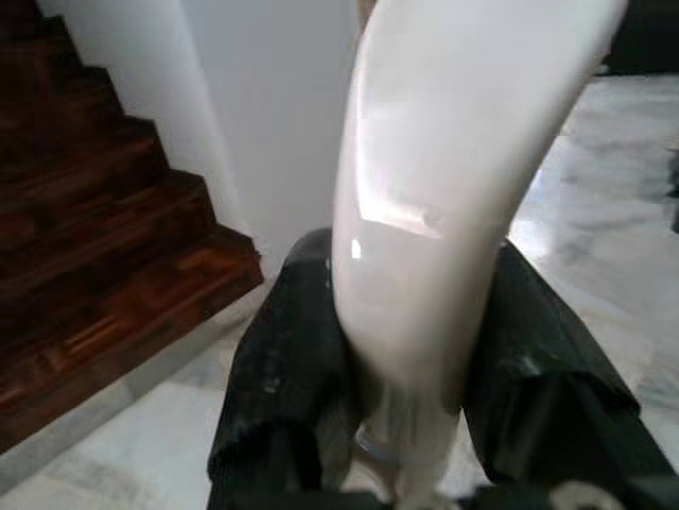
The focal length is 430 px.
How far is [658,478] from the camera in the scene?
80 millimetres

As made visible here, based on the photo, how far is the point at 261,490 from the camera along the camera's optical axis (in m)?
0.08

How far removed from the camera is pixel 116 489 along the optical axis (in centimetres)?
90.3

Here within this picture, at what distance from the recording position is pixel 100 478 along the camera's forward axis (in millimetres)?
925

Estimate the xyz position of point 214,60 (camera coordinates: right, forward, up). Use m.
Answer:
(-0.287, 0.991, 0.435)

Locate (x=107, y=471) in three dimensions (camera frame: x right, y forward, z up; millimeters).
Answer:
(-505, 935, -485)

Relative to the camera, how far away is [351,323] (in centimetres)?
6.1

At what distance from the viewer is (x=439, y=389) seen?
6.6 centimetres

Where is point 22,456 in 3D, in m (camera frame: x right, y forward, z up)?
(-0.685, 0.934, -0.449)

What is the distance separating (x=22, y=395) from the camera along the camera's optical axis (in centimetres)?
92.2

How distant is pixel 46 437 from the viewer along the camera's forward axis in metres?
0.95

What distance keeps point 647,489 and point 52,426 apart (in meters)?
1.18

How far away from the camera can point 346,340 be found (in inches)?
2.46
